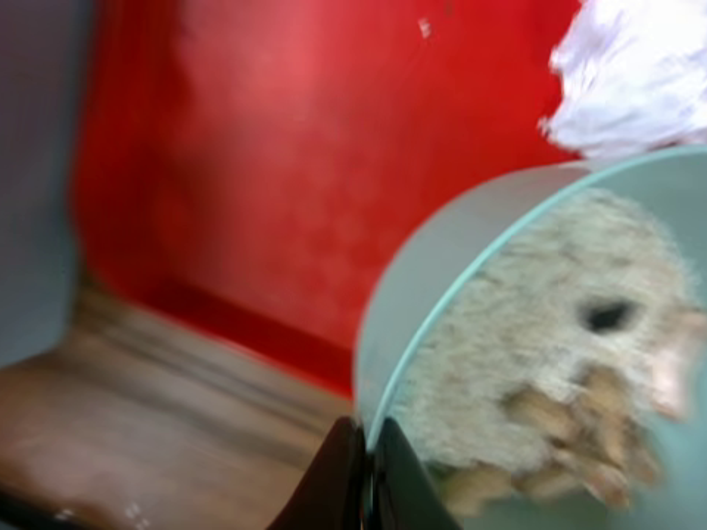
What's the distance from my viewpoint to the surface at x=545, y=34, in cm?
Maybe 16.3 centimetres.
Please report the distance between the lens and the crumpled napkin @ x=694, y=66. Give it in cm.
Looks like 13.6 centimetres.
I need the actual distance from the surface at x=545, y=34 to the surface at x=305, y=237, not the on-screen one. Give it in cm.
11.5 centimetres or so.
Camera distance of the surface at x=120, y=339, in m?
The camera is 0.226 metres from the surface at x=120, y=339.
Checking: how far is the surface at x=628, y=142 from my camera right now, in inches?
Somewhere near 6.1 inches.
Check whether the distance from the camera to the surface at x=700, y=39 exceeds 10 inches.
No
